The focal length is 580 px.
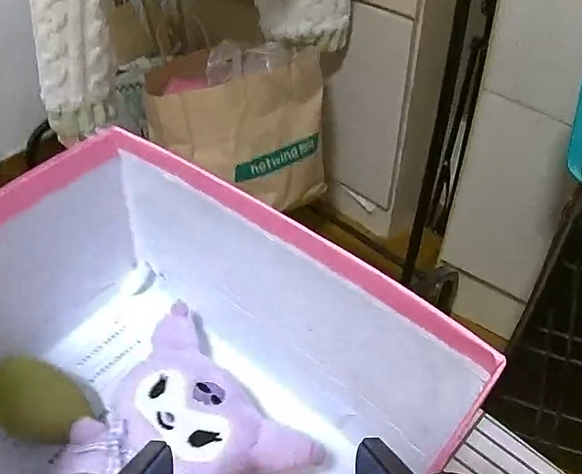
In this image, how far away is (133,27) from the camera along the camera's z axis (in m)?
1.25

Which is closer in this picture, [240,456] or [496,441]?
[240,456]

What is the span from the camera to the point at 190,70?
106.1 centimetres

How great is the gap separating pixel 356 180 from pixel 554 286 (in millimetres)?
645

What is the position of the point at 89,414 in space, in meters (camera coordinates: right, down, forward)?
(-0.096, 0.083, 0.259)

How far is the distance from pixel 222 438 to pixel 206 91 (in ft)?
2.55

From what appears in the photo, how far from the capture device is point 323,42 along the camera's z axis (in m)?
1.08

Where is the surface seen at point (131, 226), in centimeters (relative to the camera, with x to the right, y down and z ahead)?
(-8.6, -0.7, 31.0)

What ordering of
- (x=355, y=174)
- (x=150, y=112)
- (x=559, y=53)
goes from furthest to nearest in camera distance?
(x=355, y=174)
(x=150, y=112)
(x=559, y=53)

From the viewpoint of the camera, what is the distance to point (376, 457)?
123 mm

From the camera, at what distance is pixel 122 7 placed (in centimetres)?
121.6

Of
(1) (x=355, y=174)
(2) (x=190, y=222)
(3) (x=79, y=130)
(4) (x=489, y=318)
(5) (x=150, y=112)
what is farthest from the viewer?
(1) (x=355, y=174)

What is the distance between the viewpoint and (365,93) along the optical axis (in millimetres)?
1170

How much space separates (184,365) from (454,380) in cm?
12.5

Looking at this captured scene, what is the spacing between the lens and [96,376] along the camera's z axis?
0.29m

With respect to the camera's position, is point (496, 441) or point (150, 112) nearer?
point (496, 441)

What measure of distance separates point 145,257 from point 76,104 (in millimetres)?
605

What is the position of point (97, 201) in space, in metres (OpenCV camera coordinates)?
(-0.095, -0.019, 0.281)

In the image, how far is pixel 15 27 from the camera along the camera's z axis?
1.24 metres

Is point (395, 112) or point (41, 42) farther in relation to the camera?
point (395, 112)

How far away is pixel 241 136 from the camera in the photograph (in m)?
1.00

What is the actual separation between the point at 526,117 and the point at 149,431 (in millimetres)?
808

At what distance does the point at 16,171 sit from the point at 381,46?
3.210 feet
